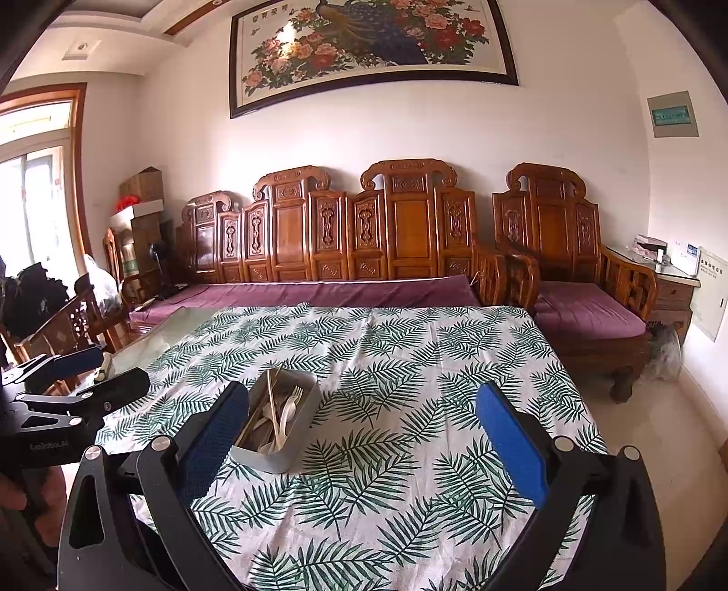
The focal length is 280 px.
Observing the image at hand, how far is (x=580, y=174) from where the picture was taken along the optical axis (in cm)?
114.5

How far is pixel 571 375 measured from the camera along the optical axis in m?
0.855

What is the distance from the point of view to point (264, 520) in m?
0.288

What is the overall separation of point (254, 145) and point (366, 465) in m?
1.861

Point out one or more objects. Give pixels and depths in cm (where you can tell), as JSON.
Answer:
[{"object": "framed peacock painting", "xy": [373, 49]}, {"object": "tray", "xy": [268, 458], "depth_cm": 35.1}, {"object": "carved wooden bench", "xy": [364, 237], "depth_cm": 151.1}]

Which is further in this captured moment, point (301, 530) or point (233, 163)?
point (233, 163)

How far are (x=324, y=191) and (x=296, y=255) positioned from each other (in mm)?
413

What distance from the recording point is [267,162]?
1.545 m

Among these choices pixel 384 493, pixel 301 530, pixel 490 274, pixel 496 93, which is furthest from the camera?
pixel 496 93

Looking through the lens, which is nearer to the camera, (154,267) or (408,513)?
(408,513)

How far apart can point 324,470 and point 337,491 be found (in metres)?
0.046

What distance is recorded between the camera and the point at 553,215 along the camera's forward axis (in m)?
1.228

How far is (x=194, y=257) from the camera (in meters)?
1.819

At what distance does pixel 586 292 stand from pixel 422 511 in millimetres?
1349

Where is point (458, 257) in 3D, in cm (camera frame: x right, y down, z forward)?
(50.9, -26.5, 141.1)

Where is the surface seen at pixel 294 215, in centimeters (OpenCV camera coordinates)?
(-40.6, -54.8, 157.8)

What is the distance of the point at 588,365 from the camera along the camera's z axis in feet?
2.728

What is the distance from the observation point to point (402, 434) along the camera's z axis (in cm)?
43.5
